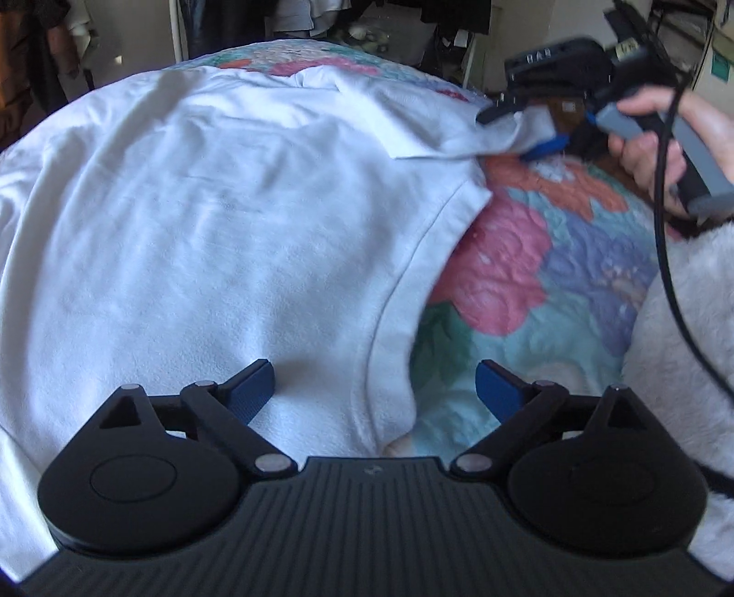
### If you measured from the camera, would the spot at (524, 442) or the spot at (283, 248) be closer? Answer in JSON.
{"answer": "spot at (524, 442)"}

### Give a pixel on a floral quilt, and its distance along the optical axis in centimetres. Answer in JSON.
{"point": [527, 275], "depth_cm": 21.3}

